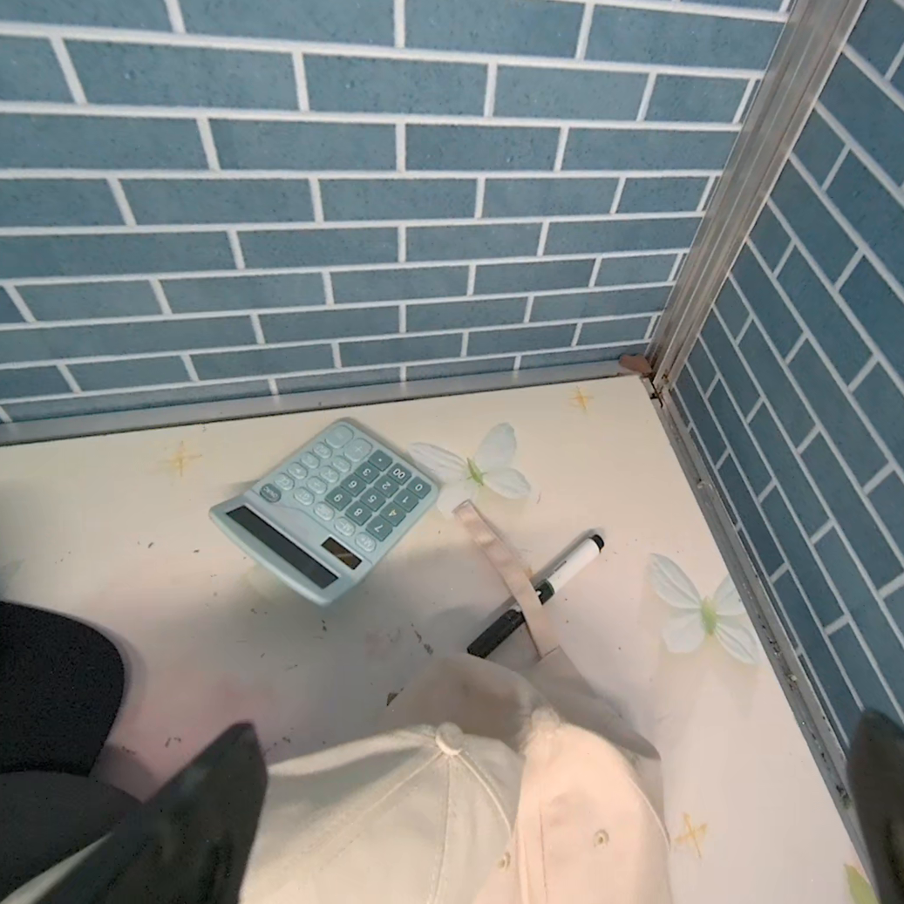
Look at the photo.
Question: Range to the cream strap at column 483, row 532?
A) 21 inches
B) 14 inches
Answer: A

Question: The gripper tips — how far from the calculator?
A) 17 inches
B) 12 inches
Answer: A

Question: Tell me the sideways offset of the cream strap relative to the end effector.
A) left: 2 inches
B) right: 2 inches
Answer: A

